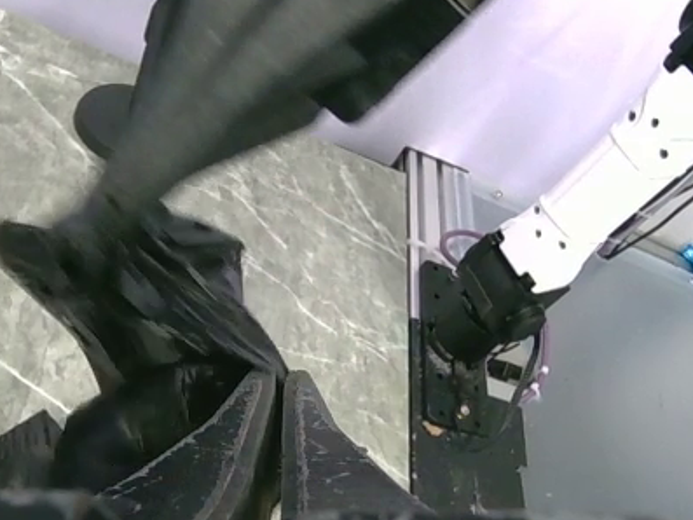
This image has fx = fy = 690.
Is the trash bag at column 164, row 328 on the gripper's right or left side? Left.
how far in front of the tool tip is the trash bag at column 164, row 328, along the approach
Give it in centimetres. About 0.9 centimetres along the axis.
